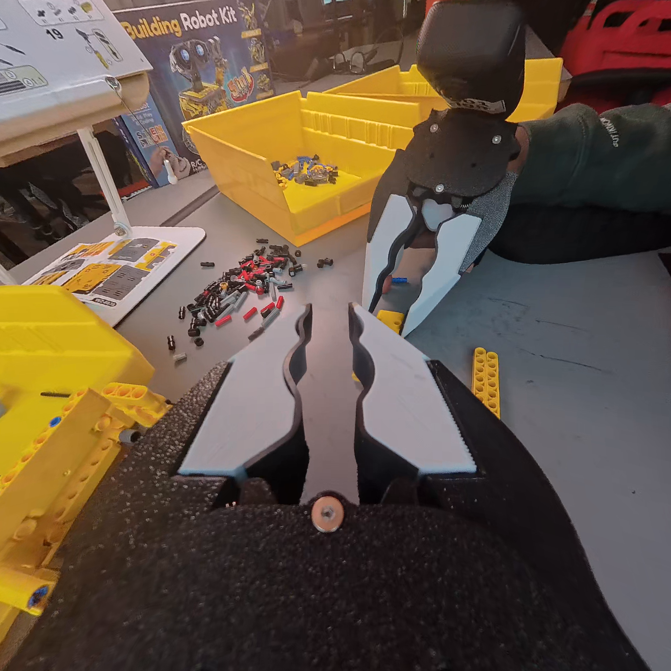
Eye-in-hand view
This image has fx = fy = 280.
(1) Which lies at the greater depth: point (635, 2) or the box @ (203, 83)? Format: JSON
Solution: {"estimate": "point (635, 2)"}
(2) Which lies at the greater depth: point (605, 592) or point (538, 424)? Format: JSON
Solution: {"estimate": "point (538, 424)"}
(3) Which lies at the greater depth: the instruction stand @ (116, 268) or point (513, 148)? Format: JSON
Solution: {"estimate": "instruction stand @ (116, 268)"}
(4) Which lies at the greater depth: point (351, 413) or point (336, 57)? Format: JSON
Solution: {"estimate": "point (336, 57)"}
